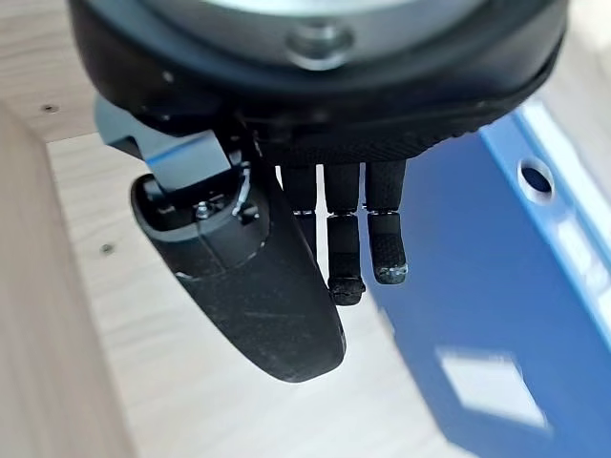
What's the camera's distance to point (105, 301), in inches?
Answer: 12in or so.
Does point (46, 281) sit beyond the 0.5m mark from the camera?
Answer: no
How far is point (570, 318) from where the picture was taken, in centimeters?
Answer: It's about 16cm away.
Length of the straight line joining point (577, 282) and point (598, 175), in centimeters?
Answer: It's about 8cm.
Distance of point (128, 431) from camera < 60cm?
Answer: yes
